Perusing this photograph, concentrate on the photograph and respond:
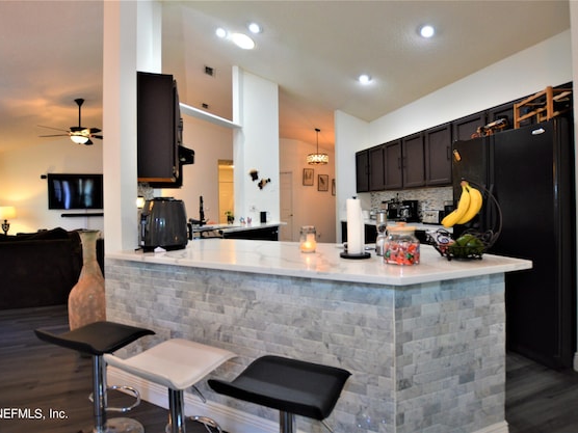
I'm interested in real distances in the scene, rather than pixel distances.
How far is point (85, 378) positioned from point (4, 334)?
157 centimetres

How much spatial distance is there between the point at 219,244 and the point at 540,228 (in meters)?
2.29

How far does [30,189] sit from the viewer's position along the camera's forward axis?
7.27 m

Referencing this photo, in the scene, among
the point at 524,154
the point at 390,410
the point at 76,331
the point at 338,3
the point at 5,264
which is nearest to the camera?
the point at 390,410

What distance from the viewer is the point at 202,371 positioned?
1.18 m

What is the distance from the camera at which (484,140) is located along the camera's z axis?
8.80 ft

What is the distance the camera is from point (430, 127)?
4572 millimetres

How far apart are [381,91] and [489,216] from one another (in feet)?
9.62

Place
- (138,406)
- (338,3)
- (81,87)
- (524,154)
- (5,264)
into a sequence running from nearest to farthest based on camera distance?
(138,406)
(524,154)
(338,3)
(5,264)
(81,87)

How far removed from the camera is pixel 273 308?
150 cm

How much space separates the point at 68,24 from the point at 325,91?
347 cm

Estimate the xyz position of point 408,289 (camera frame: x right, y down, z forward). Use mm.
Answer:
(468, 286, 1265)

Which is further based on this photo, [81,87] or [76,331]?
[81,87]

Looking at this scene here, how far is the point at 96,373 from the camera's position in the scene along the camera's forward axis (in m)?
1.51

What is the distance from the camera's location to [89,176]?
7.47 m

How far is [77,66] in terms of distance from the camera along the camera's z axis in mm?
4053

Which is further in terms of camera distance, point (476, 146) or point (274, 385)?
point (476, 146)

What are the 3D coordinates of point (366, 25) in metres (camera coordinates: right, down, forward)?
(0.79, -1.96, 3.29)

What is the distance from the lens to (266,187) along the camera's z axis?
556 cm

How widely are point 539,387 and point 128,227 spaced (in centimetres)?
283

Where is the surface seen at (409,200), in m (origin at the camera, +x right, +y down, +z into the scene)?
(1.94, -0.25, 5.20)

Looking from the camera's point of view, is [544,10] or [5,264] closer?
[544,10]

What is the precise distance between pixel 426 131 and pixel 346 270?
3924mm
